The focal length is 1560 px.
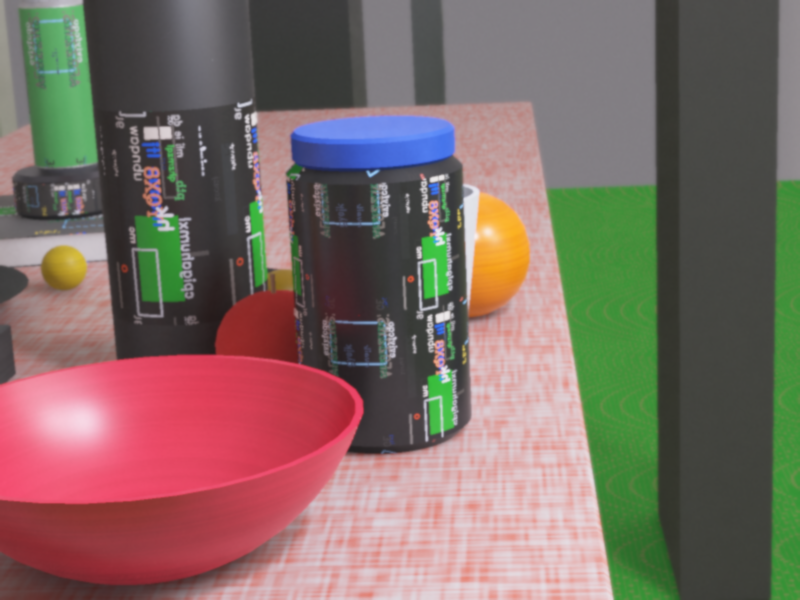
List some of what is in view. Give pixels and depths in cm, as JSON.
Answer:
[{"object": "can", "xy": [56, 194], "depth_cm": 122.3}, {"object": "jar", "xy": [383, 273], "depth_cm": 71.8}]

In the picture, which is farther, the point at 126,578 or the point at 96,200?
the point at 96,200

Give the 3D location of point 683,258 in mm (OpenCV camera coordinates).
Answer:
(373, -55, 2056)

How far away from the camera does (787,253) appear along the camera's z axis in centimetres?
418.9

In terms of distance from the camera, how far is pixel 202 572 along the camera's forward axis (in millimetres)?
619

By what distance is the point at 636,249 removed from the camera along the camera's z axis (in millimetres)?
4320

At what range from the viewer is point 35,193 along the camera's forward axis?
4.023 ft

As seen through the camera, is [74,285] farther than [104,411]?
Yes

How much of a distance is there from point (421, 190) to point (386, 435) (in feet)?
0.39

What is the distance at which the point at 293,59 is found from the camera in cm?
244.2

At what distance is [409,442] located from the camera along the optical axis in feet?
2.43

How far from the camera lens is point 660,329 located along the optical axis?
234.7 centimetres

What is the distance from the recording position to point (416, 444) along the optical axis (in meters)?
0.74

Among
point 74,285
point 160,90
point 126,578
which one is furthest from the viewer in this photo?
point 74,285

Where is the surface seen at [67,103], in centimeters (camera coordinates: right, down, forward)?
(-26.0, -15.4, 122.4)

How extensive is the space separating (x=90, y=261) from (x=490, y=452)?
534 mm

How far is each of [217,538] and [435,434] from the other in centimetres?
18.5

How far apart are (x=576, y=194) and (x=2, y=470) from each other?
179.11 inches
